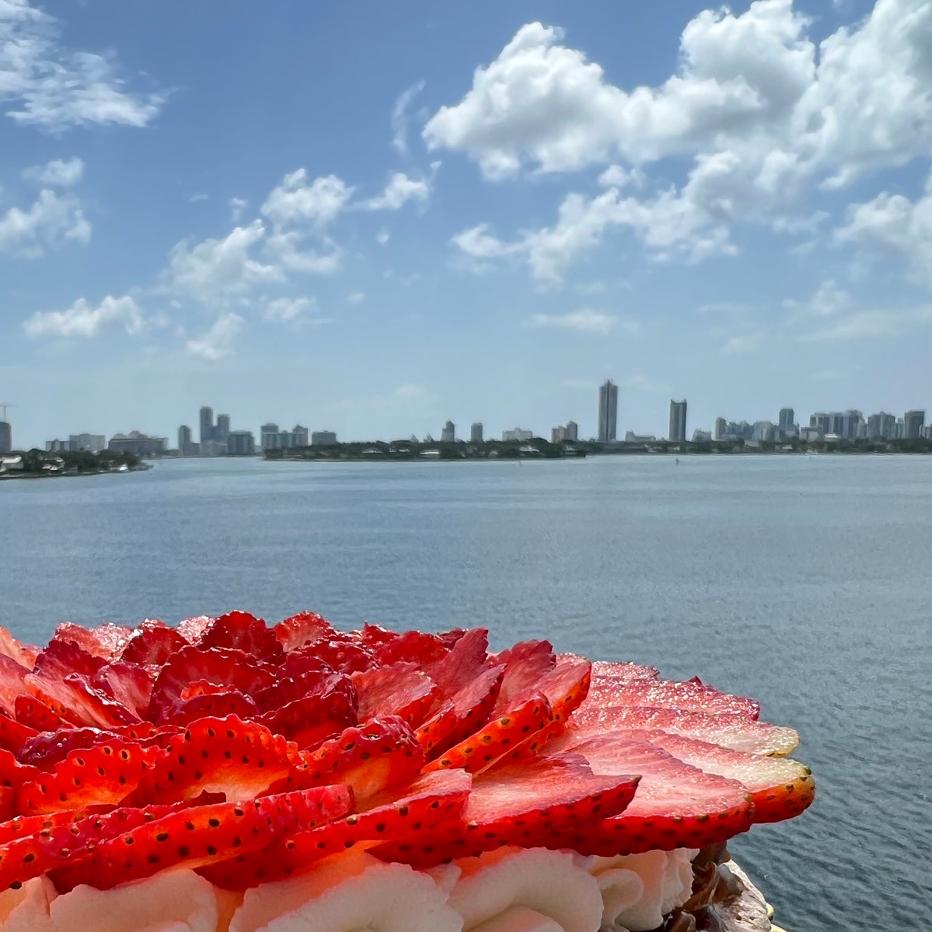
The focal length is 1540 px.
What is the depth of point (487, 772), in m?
0.234
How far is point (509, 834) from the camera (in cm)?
21.0
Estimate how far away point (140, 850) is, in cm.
19.9
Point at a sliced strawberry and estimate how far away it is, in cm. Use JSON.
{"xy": [209, 836], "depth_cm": 19.8}
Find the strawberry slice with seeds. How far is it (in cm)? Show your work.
Location: (354, 832)
Edge pixels: (212, 883), (470, 788)
Size in pixels = sqrt((470 - 212)**2 + (883 - 788)**2) = 275 px
Actual size ~ 3.6 cm
Distance from the camera = focal length * actual size / size in pixels = 1540 * 3.6 / 275 = 20.2 cm
